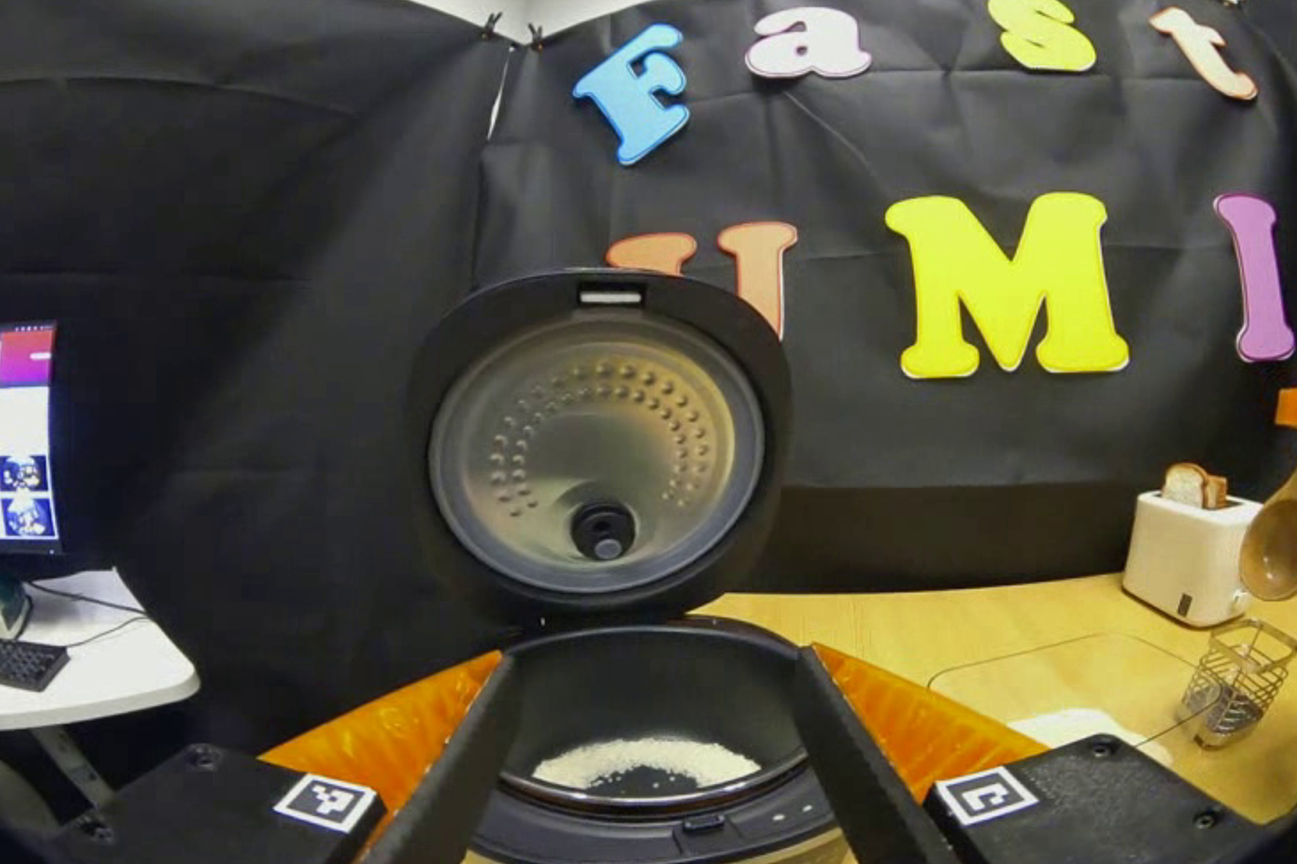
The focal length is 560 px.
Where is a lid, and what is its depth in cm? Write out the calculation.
Location: (598, 444)
Opposite edges: (403, 447), (788, 441)
Span in the image = sqrt((788 - 403)^2 + (447 - 441)^2) = 385 px
Real span: about 21.6 cm
Depth = focal length * real span / span in the image = 560 * 21.6 / 385 = 31.4 cm
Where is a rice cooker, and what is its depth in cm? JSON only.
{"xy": [650, 825], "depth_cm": 16.1}
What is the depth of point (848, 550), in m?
0.75
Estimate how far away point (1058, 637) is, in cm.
48.6
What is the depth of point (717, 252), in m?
0.83
